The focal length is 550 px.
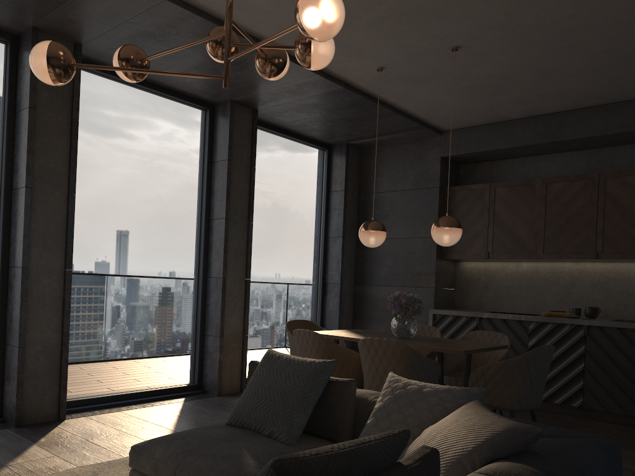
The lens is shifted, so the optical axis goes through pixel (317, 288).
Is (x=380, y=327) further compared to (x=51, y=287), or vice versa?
(x=380, y=327)

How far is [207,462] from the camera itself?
2.43m

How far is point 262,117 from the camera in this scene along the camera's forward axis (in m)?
6.08

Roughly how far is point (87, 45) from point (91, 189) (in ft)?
3.82

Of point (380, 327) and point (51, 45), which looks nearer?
point (51, 45)

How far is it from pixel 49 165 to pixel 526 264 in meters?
4.95

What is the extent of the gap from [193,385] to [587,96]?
476 cm

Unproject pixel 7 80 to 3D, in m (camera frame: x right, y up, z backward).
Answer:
(-2.39, 1.60, -4.22)

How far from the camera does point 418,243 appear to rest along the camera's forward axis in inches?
261

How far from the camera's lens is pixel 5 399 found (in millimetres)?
4226

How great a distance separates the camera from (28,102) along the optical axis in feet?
13.4

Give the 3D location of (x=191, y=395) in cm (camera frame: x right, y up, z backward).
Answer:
(-127, -108, -552)

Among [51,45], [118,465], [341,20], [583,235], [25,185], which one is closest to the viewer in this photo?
[341,20]

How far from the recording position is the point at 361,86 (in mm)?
5146

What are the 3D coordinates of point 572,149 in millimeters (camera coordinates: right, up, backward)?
(2731, 1493, -5875)

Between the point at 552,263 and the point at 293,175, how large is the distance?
3.16m

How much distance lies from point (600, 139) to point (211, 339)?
4422 mm

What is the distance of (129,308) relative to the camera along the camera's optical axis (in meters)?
5.10

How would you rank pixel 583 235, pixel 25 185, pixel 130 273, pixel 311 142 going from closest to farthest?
pixel 25 185 < pixel 130 273 < pixel 583 235 < pixel 311 142

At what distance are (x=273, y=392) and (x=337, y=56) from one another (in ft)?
9.78

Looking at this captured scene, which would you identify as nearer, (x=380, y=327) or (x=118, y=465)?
(x=118, y=465)

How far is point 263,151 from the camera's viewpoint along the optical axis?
6304 millimetres

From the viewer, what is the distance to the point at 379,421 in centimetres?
252
